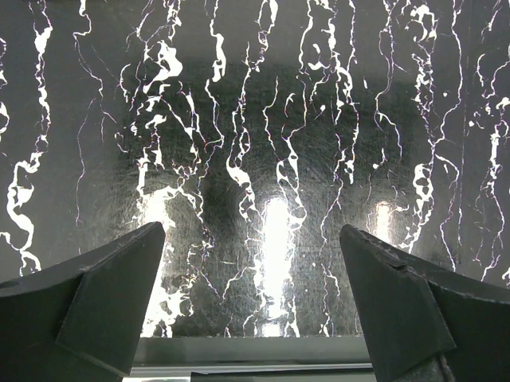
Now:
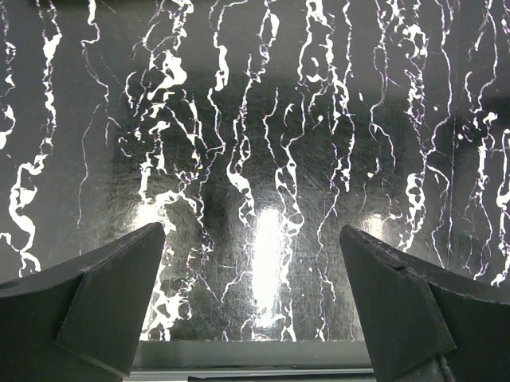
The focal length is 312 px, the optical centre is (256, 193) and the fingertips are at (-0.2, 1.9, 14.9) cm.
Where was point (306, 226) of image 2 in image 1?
[308, 220]
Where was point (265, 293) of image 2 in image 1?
[268, 289]
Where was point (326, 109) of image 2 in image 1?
[328, 98]
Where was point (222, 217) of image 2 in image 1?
[222, 212]
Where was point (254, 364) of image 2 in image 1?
[258, 360]
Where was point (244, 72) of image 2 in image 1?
[242, 61]
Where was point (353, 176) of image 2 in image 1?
[357, 167]
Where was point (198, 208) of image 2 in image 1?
[197, 204]
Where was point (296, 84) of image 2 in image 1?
[297, 73]
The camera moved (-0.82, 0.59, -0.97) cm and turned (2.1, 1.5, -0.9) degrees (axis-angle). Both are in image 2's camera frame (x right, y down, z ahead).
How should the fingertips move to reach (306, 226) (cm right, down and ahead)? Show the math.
In image 1: (308, 220)
Lens distortion: small
With the camera's turn undone = (308, 220) rotated by (-2.1, -1.5, 0.9) degrees = (299, 232)
Shift in x = 299 - 306 = -7 px, too small to triangulate
Estimated depth ~ 35.5 cm
Right of the camera = (x - centre x) * depth / focal length = (306 - 256) * 35.5 / 312 = 5.7 cm
Down from the camera = (y - centre y) * depth / focal length = (226 - 193) * 35.5 / 312 = 3.8 cm
From the fingertips = (right, down, depth) - fingertips = (5.7, 3.8, 35.5) - (-0.2, 1.9, 14.9) = (5.9, 1.9, 20.6) cm
Is that point where the fingertips would close? no
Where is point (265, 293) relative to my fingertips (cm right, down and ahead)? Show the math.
In image 1: (268, 289)
Lens distortion: small
With the camera's turn undone = (268, 289) rotated by (-2.1, -1.5, 0.9) degrees = (258, 302)
Shift in y = 302 - 293 = 9 px, too small to triangulate
Estimated depth ~ 34.4 cm
Right of the camera = (x - centre x) * depth / focal length = (265 - 256) * 34.4 / 312 = 1.0 cm
Down from the camera = (y - centre y) * depth / focal length = (293 - 193) * 34.4 / 312 = 11.0 cm
From the fingertips = (right, down, depth) - fingertips = (1.0, 11.0, 34.4) - (-0.2, 1.9, 14.9) = (1.2, 9.1, 19.5) cm
Is that point where the fingertips would close? no
